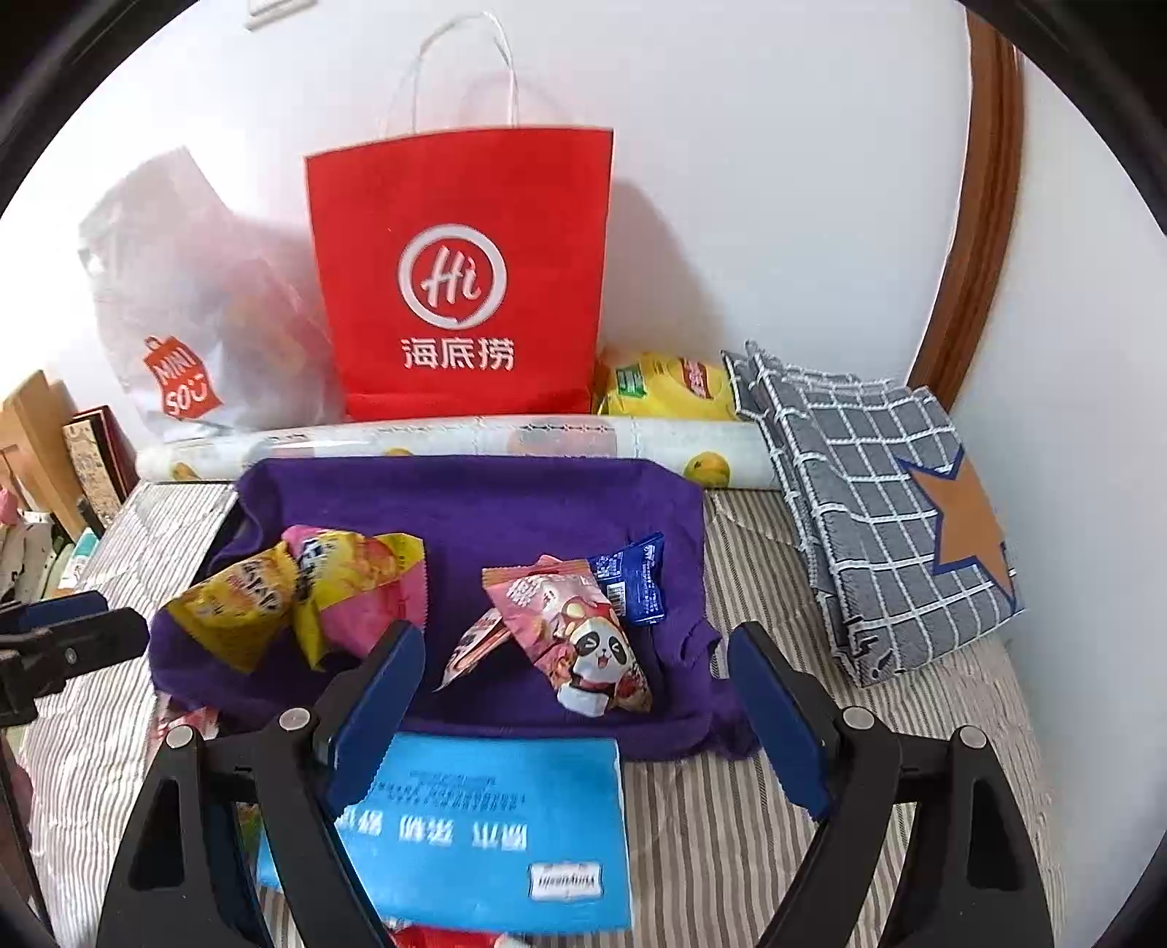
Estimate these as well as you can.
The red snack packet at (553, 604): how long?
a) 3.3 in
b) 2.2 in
a) 3.3 in

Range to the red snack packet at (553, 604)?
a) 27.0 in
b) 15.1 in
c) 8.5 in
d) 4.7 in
c) 8.5 in

